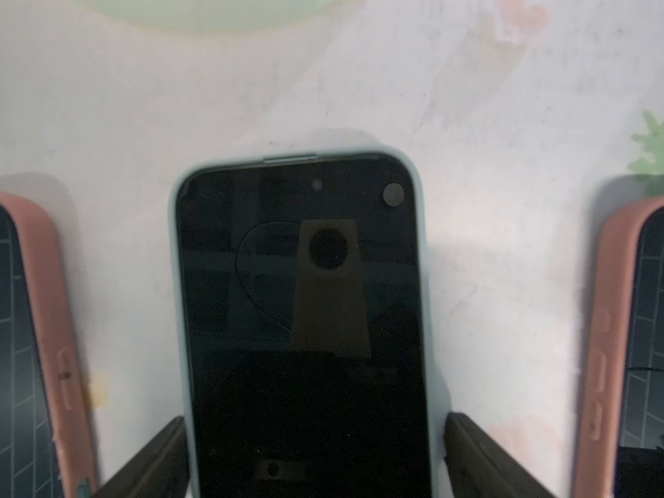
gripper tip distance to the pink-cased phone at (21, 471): 9.3 centimeters.
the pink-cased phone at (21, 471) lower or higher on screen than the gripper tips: Lower.
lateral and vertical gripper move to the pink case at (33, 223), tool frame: Left: 8.6 centimeters; up: 5.5 centimeters.
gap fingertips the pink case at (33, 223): 10.4 centimeters.
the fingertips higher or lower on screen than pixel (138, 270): Lower.
